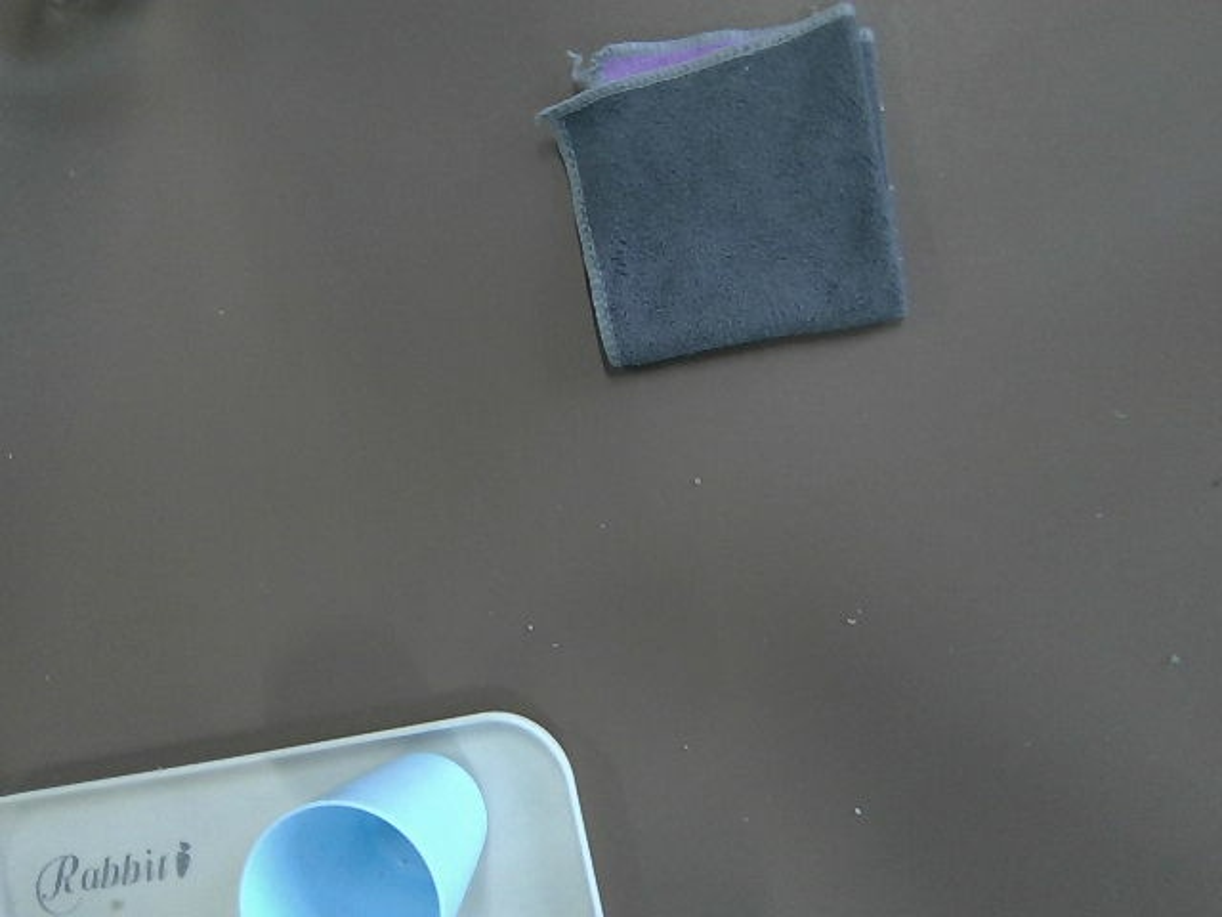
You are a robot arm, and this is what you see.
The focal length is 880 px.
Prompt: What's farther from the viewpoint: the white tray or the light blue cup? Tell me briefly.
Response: The white tray lies farther out.

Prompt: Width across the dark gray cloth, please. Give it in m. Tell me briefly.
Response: 0.123 meters

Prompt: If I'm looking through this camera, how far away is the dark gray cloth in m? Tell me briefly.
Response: Roughly 0.357 meters.

